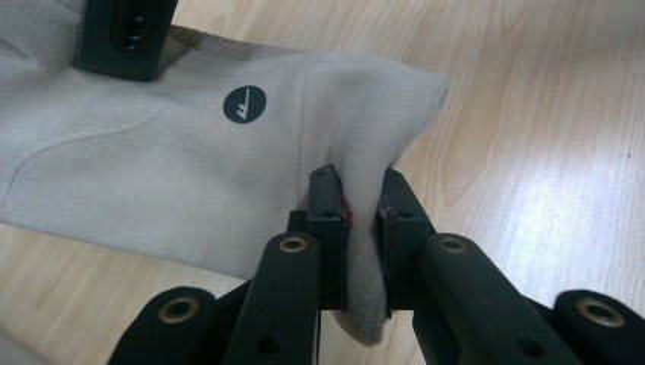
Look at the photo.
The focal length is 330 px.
Measure the width of the round dark logo from the image. Answer in centimeters. Format: JSON
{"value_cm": 1.5}

